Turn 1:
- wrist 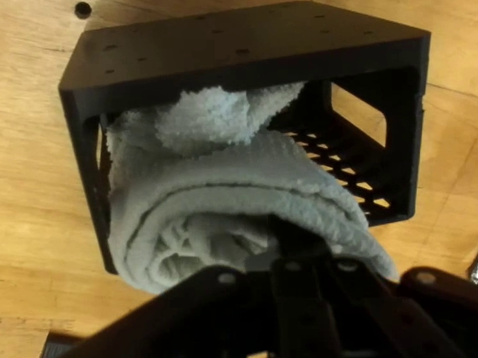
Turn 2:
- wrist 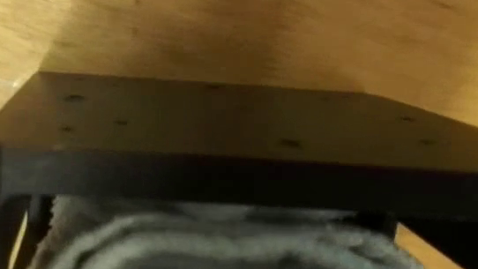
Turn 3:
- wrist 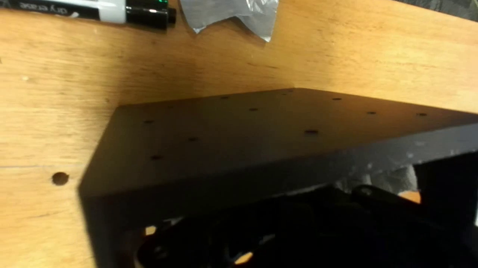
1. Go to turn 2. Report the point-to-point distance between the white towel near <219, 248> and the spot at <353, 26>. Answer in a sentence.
The spot at <353, 26> lies at a distance from the white towel near <219, 248> of about 5.9 in.
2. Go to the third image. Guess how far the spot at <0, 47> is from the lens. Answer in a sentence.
The depth of the spot at <0, 47> is 5.9 in.
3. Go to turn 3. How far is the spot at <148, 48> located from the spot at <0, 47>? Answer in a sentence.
The segment joining the spot at <148, 48> and the spot at <0, 47> has a length of 3.0 in.
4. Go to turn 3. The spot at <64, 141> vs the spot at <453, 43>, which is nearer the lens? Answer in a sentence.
Looking at the spot at <64, 141> and the spot at <453, 43>, what sits nearer the lens is the spot at <64, 141>.
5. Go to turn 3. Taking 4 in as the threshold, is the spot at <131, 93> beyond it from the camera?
Yep.
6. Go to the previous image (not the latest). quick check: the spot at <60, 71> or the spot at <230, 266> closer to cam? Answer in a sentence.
For the spot at <60, 71> versus the spot at <230, 266>, closer to the camera is the spot at <230, 266>.
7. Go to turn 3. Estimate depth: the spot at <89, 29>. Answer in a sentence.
The range from the camera to the spot at <89, 29> is 6.4 in.
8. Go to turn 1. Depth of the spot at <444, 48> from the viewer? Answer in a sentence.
The spot at <444, 48> lies at roughly 12.9 in from the camera.
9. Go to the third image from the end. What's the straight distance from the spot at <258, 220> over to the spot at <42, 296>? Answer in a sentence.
The direct distance between the spot at <258, 220> and the spot at <42, 296> works out to 9.7 in.
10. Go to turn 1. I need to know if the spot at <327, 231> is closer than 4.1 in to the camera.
Nope.
